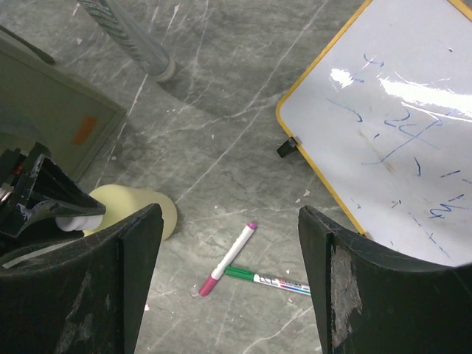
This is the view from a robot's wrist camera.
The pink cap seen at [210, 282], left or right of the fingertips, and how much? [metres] Left 0.040 metres.
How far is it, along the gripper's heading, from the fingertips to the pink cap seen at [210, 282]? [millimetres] ~57 millimetres.
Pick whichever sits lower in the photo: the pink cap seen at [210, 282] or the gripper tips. The pink cap seen at [210, 282].
